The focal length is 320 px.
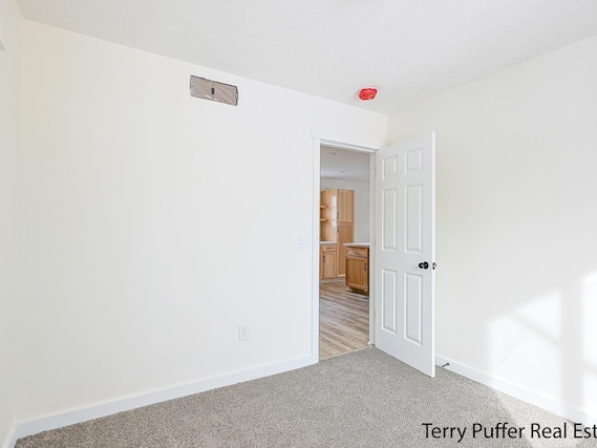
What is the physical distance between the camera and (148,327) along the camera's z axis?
219 cm

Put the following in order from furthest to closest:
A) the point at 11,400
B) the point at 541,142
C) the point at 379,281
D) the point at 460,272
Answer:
1. the point at 379,281
2. the point at 460,272
3. the point at 541,142
4. the point at 11,400

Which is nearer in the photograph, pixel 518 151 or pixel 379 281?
pixel 518 151

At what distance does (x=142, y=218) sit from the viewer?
2.17 metres

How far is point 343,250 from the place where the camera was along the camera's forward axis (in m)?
8.13

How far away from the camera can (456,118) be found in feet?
9.05

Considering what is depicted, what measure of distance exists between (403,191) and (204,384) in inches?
89.2

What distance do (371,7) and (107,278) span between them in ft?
7.29

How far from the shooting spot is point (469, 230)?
105 inches

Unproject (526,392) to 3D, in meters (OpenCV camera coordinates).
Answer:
(1.59, 1.18, 2.27)

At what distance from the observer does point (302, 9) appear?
5.75ft

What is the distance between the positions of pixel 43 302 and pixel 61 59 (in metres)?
1.45

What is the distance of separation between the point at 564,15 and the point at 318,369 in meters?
2.86

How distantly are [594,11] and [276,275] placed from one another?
2.54 m

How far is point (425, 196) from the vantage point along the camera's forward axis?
2689 millimetres

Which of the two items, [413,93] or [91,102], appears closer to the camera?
[91,102]

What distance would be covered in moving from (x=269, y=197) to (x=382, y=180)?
1.21 metres

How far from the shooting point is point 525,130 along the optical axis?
7.57 feet

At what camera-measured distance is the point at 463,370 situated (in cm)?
267

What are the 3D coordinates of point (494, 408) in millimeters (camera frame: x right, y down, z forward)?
(1304, 1228, 2160)

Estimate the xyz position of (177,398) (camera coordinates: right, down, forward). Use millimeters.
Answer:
(-841, 1215, 2255)

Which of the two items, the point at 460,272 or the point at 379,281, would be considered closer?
the point at 460,272

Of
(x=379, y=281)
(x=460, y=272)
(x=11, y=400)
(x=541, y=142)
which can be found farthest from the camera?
(x=379, y=281)
